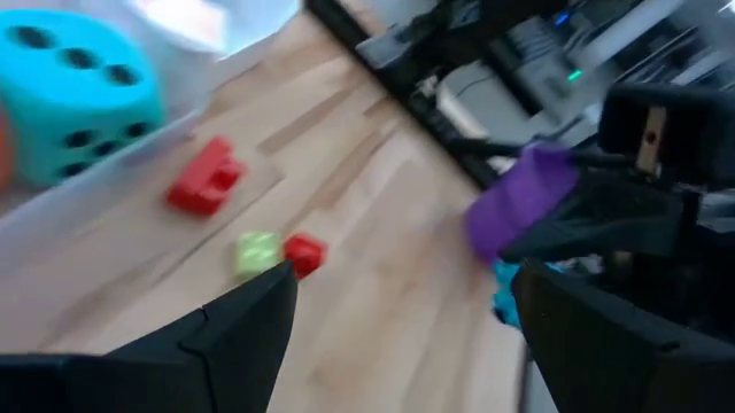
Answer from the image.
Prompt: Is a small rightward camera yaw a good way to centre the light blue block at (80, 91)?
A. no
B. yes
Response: A

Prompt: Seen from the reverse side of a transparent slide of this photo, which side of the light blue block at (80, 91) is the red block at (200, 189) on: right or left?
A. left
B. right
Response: A

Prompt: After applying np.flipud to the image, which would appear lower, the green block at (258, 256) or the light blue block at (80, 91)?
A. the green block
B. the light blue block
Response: B

